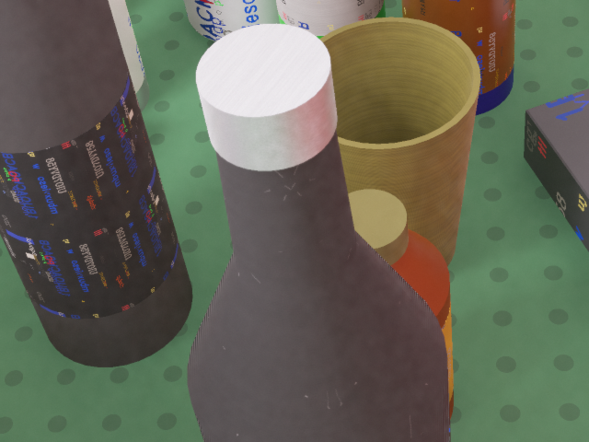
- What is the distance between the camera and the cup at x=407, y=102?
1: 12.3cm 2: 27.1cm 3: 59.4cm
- 3
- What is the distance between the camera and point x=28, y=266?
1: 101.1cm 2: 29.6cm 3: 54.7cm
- 3
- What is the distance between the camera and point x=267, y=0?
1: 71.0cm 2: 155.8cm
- 1
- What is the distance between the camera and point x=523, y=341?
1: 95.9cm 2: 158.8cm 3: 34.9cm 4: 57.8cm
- 4
